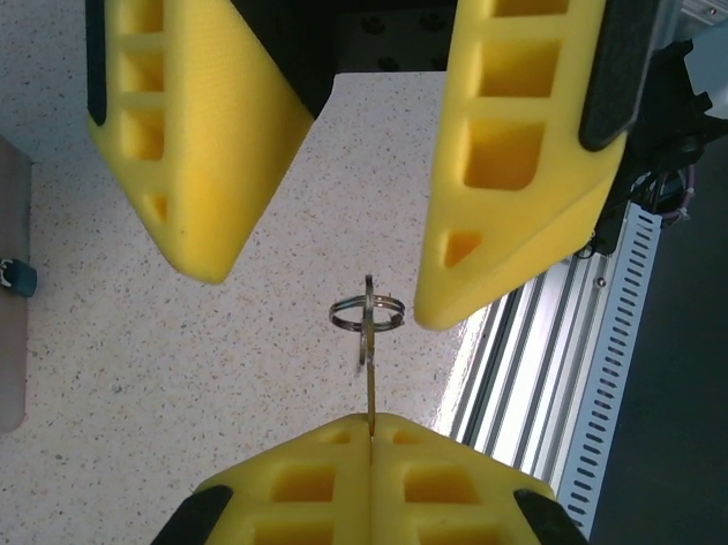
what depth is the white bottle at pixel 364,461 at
not in this picture
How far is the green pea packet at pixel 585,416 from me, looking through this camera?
not in this picture
Along the viewing direction, how far away is the spot at pixel 150,84?
roughly 9.0 centimeters
Point to the desk.
229,379
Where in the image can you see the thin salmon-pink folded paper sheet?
not in the image
